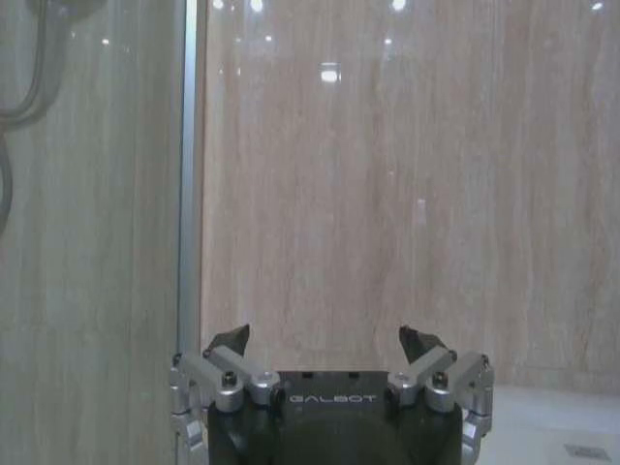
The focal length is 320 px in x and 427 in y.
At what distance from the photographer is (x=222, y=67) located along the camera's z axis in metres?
0.643

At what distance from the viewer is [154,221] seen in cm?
60.0

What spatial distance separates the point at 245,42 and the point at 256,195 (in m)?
0.243

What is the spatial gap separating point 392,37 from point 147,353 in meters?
0.662

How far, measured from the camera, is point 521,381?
1.900 ft

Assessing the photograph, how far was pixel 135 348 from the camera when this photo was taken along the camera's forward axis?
588 mm

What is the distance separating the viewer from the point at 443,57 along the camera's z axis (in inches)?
24.15

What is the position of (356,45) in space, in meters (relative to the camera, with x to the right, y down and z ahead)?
(0.093, -0.290, 0.629)

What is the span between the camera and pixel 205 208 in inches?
24.34

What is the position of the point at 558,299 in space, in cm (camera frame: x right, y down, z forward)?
(45.6, 8.6, 56.8)

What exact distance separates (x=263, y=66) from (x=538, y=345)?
664 mm

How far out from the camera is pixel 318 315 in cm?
58.6

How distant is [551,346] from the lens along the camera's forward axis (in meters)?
0.569

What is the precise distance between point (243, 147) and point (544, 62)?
1.959 feet

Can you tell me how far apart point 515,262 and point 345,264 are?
1.046 ft

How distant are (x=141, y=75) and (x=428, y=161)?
56.5 centimetres

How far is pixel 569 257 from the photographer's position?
0.571 metres

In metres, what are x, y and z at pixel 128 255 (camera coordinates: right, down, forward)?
(-0.348, 0.026, 0.599)
